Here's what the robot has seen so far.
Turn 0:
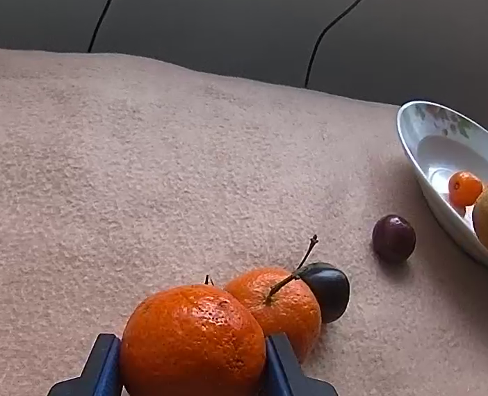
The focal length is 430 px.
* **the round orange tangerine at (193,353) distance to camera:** 9.5 cm
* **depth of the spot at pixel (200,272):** 16.8 cm
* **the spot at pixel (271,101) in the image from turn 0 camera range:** 29.2 cm
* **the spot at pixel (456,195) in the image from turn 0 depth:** 27.2 cm
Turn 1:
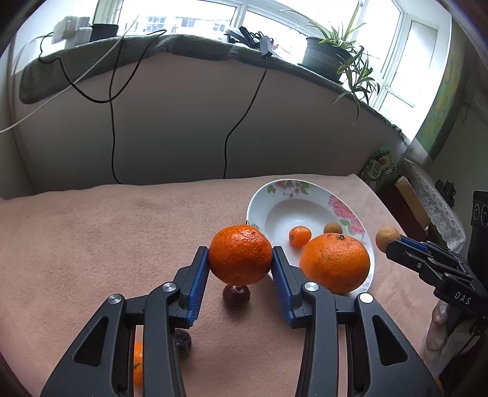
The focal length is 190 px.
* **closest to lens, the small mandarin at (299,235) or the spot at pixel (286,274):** The spot at pixel (286,274)
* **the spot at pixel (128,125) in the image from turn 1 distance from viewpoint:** 26.8 cm
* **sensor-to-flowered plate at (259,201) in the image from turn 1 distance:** 21.5 cm
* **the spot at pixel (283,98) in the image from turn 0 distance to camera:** 30.2 cm
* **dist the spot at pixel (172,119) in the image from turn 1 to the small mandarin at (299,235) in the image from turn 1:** 28.4 cm
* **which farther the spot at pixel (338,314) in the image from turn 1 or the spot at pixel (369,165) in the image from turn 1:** The spot at pixel (369,165) in the image from turn 1
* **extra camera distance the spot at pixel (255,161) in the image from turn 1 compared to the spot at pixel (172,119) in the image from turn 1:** 15.2 cm
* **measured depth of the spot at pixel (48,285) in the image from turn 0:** 14.0 cm
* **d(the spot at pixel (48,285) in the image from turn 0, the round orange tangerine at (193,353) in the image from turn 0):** 7.3 cm
